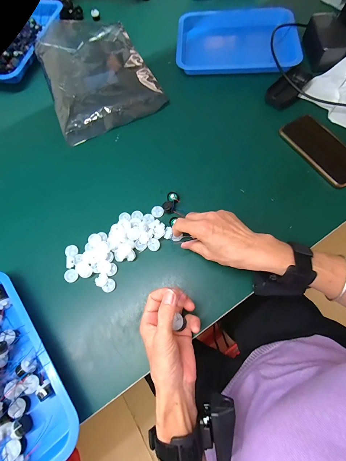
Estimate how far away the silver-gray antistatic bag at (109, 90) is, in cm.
54.0
